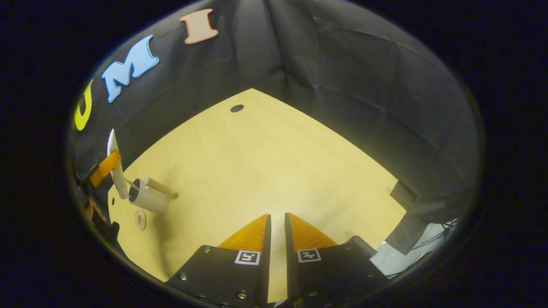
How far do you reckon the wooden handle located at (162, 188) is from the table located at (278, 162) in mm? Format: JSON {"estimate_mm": 283}
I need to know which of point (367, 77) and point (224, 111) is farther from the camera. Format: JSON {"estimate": "point (224, 111)"}
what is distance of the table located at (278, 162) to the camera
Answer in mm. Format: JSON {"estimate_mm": 301}
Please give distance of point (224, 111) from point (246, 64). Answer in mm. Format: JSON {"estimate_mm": 348}
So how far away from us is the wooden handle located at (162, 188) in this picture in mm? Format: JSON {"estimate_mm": 227}
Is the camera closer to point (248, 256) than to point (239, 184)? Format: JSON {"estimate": true}
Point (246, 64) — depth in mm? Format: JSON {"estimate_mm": 547}
